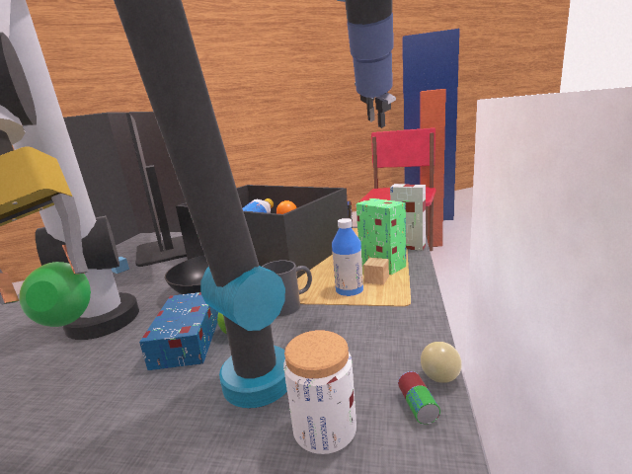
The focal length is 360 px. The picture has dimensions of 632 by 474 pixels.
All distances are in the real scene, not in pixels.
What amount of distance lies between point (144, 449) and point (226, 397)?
0.379 ft

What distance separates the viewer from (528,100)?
672mm

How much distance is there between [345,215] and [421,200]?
0.747ft

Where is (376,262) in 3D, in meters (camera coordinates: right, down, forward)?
(0.141, 0.058, 0.838)

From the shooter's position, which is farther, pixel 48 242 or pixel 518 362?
pixel 518 362

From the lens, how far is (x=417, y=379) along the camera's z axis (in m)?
0.490

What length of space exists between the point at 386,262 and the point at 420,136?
70.24 inches

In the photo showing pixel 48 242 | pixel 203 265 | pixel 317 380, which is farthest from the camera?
pixel 203 265

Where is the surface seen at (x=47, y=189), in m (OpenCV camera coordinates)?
(-0.310, -0.055, 0.418)

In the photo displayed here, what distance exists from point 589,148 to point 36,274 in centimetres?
70.5

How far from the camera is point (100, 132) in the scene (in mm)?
1450

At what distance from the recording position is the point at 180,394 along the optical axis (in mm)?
552

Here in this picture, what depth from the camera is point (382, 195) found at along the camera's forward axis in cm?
239.0

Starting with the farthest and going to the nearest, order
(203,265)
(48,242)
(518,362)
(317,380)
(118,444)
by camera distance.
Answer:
1. (203,265)
2. (518,362)
3. (48,242)
4. (118,444)
5. (317,380)

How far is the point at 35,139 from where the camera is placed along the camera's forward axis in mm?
596

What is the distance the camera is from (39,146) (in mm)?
602

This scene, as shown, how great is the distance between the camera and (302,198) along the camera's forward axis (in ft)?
3.783

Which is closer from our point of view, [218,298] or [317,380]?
[317,380]

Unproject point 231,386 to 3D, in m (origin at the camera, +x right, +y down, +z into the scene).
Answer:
(-0.119, 0.211, 0.509)

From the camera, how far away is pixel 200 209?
42.8cm

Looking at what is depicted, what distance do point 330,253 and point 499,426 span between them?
62.0cm

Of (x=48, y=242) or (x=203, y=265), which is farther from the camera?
(x=203, y=265)

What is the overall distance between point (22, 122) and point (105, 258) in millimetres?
318
